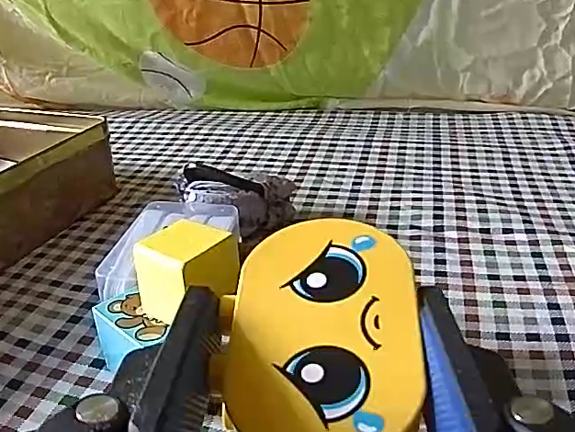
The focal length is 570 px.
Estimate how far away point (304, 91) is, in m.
0.535
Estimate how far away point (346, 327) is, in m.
0.107
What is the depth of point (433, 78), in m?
0.516
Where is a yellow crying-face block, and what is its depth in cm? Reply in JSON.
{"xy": [326, 362], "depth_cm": 10.0}
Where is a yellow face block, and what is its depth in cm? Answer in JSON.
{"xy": [183, 254], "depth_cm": 17.9}
